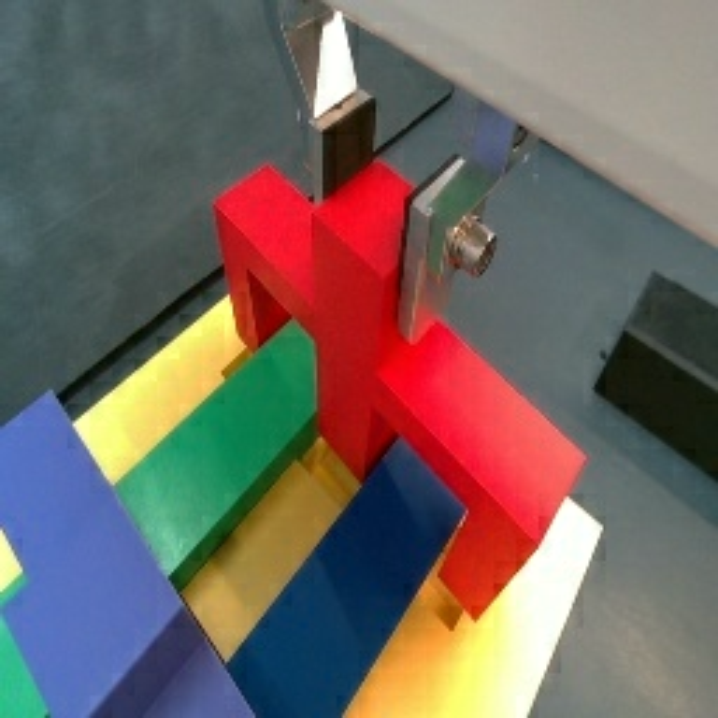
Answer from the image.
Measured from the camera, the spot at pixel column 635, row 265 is 16 in away.
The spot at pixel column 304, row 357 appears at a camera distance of 8 in.
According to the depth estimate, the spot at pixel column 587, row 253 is 16 in from the camera.
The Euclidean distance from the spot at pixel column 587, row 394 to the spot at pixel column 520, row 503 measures 9 in.
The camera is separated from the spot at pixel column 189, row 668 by 6 in.
